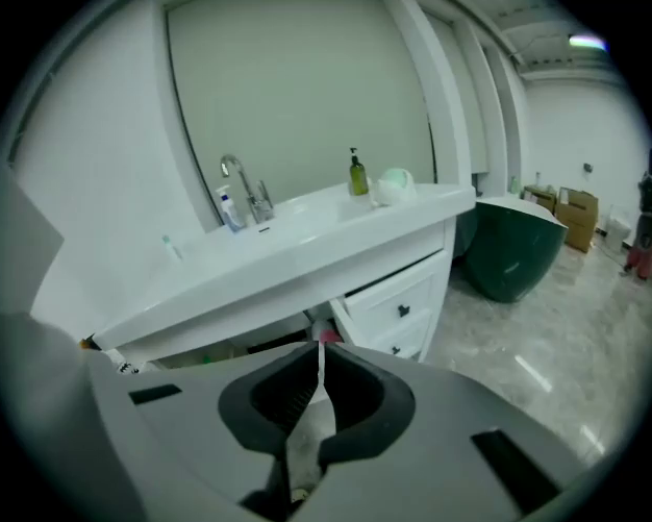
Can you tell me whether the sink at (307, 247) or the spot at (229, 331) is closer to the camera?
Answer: The sink at (307, 247).
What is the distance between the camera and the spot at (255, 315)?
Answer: About 263 millimetres.
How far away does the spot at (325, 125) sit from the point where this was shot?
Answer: About 690 millimetres.
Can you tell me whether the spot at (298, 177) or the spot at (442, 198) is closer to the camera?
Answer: The spot at (442, 198).
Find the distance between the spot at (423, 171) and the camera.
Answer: About 992 millimetres.
